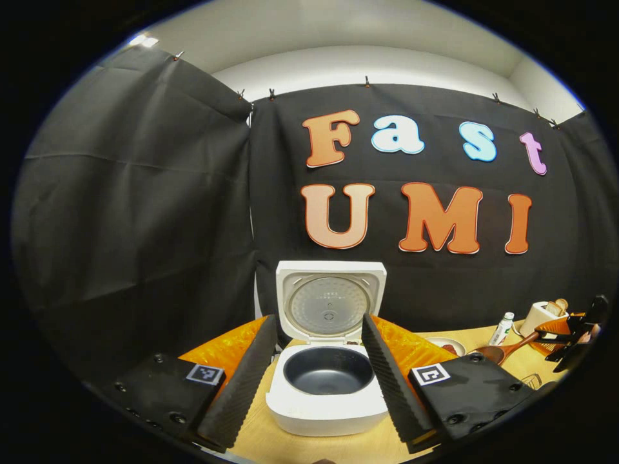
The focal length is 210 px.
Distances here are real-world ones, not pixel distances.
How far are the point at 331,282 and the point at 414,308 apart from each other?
0.615m

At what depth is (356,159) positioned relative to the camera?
868 millimetres

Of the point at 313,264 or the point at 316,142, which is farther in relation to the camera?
the point at 316,142

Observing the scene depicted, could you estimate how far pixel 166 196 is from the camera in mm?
564

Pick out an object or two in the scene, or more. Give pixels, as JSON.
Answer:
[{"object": "spoon", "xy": [501, 351]}, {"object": "white rice cooker", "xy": [325, 406]}]

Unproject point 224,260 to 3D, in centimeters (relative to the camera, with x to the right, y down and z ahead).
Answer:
(-38.7, 14.5, 86.8)

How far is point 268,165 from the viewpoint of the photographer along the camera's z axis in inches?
40.88

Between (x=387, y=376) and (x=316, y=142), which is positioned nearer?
(x=387, y=376)

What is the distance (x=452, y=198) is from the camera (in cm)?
71.1

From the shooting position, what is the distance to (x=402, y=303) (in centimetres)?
81.4

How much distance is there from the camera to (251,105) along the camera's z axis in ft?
3.446

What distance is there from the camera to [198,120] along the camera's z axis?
0.673 m

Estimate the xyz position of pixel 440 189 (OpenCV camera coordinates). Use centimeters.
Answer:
(55.4, -20.7, 73.3)

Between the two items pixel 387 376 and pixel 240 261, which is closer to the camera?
pixel 387 376

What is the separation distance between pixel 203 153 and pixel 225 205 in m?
0.293

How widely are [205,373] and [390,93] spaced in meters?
1.234

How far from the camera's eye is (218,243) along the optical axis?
2.753 ft

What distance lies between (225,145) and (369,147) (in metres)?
0.682
